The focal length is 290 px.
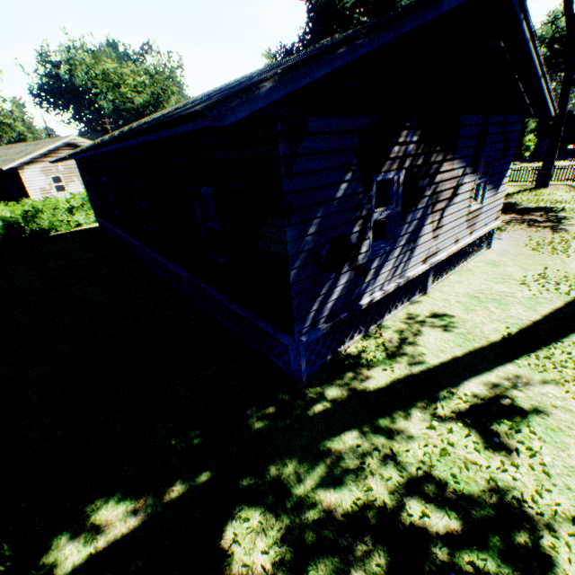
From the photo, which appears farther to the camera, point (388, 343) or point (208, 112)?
point (388, 343)

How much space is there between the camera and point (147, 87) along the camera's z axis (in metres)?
66.4

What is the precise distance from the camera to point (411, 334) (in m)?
6.70

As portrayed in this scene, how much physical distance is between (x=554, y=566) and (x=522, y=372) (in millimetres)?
3188

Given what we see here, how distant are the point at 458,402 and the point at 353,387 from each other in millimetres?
1736

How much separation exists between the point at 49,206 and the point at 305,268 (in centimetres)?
2237

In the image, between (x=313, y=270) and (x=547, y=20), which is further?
(x=547, y=20)

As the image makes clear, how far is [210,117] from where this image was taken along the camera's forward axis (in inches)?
102

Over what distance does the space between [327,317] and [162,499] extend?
12.2 ft

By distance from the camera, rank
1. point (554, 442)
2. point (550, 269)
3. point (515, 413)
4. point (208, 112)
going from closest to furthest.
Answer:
1. point (208, 112)
2. point (554, 442)
3. point (515, 413)
4. point (550, 269)

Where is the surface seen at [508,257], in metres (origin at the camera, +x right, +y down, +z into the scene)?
(7.88, -1.07, 10.27)

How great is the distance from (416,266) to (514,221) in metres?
10.7

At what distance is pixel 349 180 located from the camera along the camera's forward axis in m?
4.79

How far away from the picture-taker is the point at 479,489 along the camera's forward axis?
12.1ft

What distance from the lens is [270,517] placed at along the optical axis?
361 centimetres

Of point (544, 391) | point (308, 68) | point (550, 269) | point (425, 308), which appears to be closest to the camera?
point (308, 68)

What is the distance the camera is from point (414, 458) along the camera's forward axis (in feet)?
13.4

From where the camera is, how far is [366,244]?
5637 mm

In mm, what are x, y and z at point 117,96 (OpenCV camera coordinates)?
(-35994, -40363, 60781)

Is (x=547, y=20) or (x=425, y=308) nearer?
(x=425, y=308)

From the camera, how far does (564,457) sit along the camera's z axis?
396 cm

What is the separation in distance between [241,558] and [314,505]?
100 centimetres

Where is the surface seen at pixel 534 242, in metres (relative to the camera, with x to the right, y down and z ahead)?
(9.78, -1.80, 11.41)
